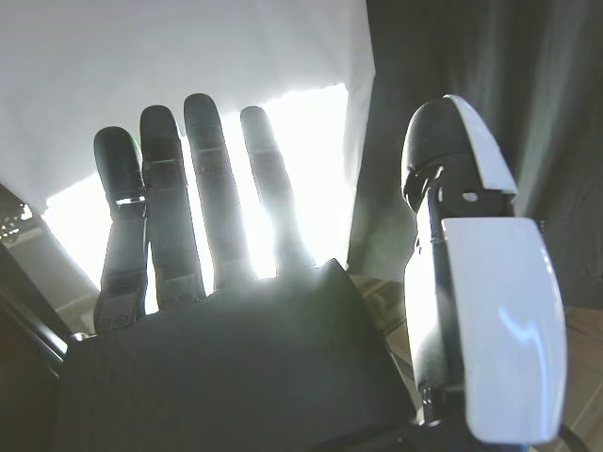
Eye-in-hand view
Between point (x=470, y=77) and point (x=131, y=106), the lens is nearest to point (x=131, y=106).
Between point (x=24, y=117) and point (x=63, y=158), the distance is 46 mm.
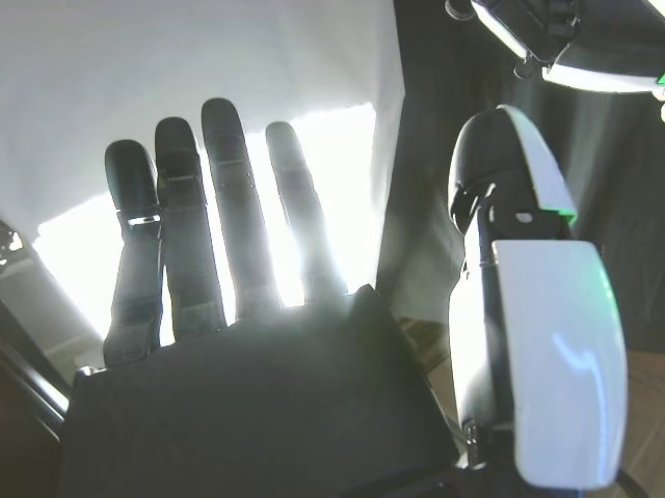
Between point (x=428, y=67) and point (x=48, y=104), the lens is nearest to point (x=48, y=104).
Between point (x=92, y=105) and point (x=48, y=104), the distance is 34 mm.
